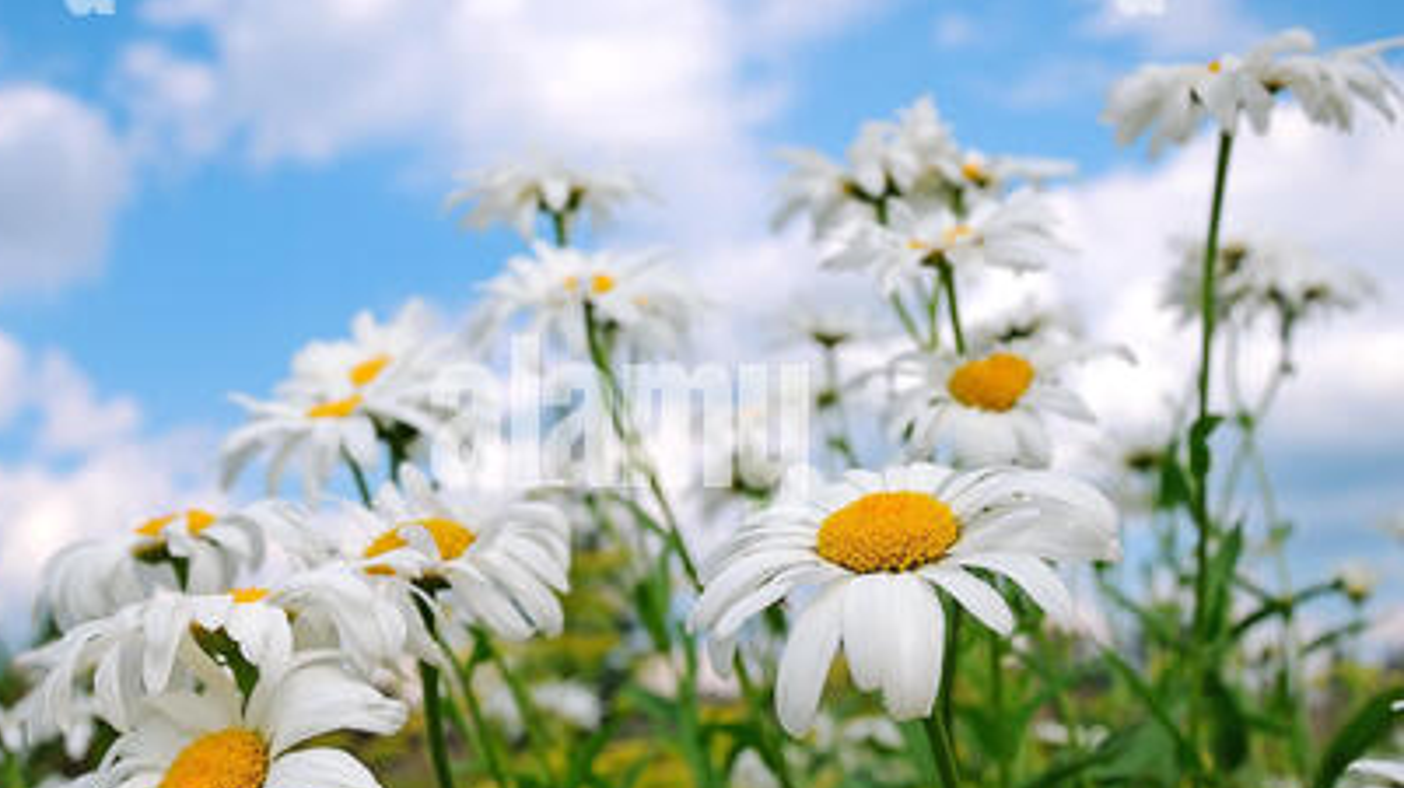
- How far does the camera sit from the yellow pollen disc at (887, 534)?
- Approx. 41.5 cm.
- What's the camera depth reading for the thin stem at (1206, 534)?
- Approx. 59.2 cm.
- Find the depth of the surface at (421, 422).
- Approx. 61.0 cm.
- Out of the surface at (316, 684) and the surface at (1279, 71), which one is the farther away?
- The surface at (1279, 71).
- how far the surface at (817, 632) from the yellow pollen disc at (887, 534)
- Approx. 2.8 cm.
- what is distance of the surface at (817, 632) to the camera
- Approx. 39.9 cm.
- Q: distance between the thin stem at (1206, 534) and the surface at (421, 422)?
- Approx. 22.0 cm.
